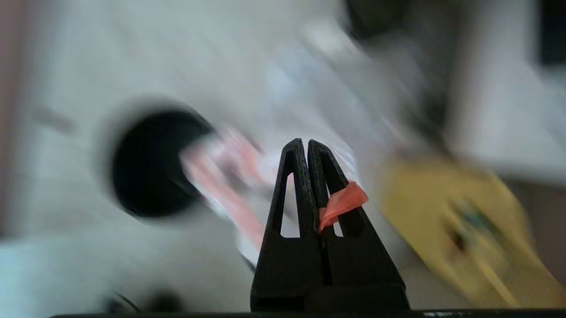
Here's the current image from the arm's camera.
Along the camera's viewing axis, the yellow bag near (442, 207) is 59.3 cm out.
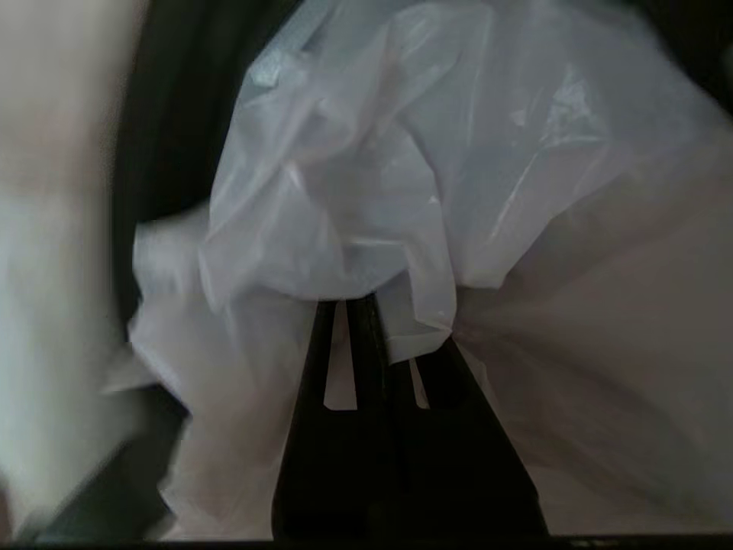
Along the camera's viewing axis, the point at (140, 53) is 36.2 cm out.
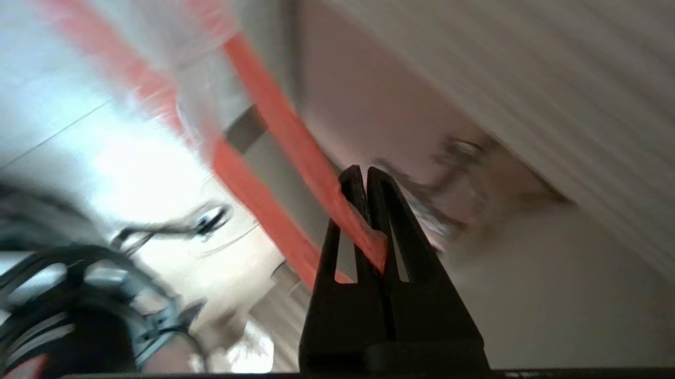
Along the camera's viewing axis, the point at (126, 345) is 29.5 cm out.
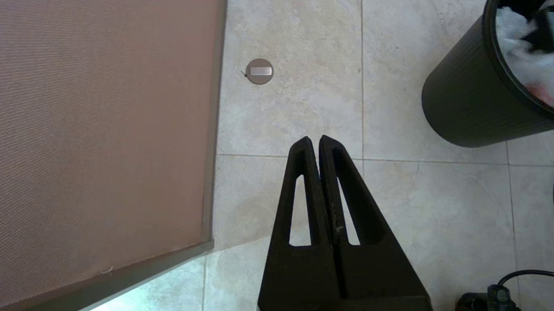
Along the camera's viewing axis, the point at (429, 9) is 76.0 cm out.
